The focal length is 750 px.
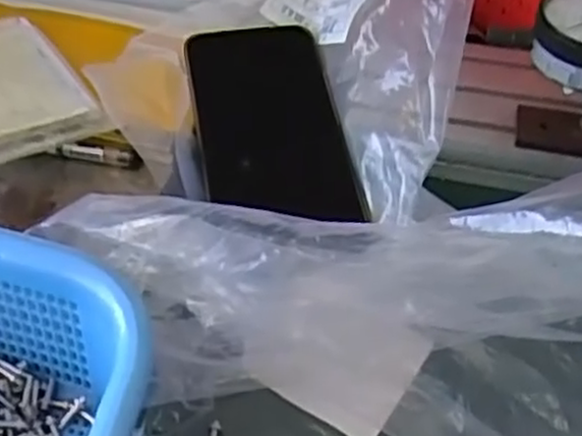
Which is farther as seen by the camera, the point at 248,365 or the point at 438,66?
the point at 438,66

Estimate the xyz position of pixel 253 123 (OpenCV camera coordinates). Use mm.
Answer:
(-20, -50, 393)

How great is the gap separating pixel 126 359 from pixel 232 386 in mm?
82

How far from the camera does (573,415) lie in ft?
1.00

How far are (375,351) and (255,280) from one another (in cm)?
6.0

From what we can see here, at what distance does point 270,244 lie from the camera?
26.2 centimetres

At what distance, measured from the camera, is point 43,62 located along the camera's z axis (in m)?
0.42

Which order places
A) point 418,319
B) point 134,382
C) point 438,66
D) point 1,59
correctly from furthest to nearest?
point 1,59
point 438,66
point 418,319
point 134,382

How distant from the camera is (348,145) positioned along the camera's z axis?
39.5 centimetres

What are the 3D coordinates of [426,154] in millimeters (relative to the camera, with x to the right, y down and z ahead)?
(65, -31, 362)

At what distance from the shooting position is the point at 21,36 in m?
0.44

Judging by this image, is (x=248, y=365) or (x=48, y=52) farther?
(x=48, y=52)

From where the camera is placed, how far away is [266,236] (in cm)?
26.3

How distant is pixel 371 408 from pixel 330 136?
15.6cm

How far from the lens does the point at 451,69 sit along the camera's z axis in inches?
14.19

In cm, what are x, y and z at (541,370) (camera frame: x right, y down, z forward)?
(10.5, 6.4, 31.7)

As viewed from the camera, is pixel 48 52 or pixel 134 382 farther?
pixel 48 52

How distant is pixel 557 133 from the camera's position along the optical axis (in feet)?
1.28

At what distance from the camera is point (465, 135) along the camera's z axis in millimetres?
406

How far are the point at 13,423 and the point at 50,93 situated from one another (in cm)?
18.2

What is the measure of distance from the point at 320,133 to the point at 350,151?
0.02 metres

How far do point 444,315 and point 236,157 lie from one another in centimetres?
14.5

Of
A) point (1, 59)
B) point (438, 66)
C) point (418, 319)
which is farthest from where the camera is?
point (1, 59)
